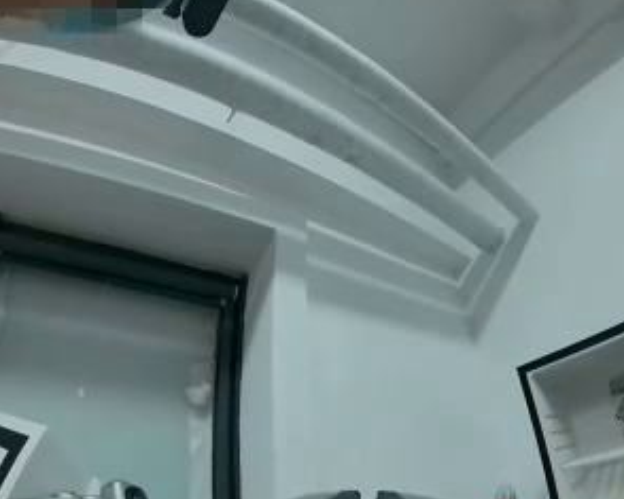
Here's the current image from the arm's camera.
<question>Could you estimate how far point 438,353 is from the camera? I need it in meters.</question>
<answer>1.156 meters</answer>
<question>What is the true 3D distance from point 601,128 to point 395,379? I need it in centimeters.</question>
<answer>145.1 centimeters</answer>
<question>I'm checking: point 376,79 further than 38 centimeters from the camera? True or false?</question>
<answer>true</answer>
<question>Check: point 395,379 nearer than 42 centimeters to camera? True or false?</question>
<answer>false</answer>
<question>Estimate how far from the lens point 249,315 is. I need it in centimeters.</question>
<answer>103.6 centimeters</answer>
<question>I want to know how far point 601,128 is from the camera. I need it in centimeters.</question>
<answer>111.2 centimeters</answer>
